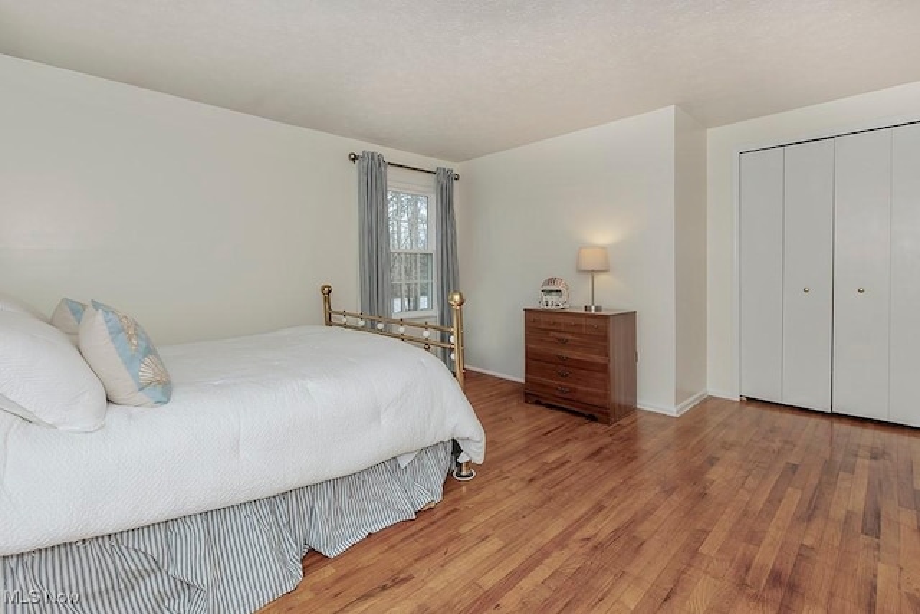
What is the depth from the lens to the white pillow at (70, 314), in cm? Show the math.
Opposite edges: (77, 300), (66, 334)
Real size parallel to the image plane ≈ 15.1 cm
Apparent size = √((77 - 66)² + (334 - 300)²) = 36 px
Focal length ≈ 450 px
Depth = focal length · real size / apparent size = 450 · 15.1 / 36 = 188.8 cm
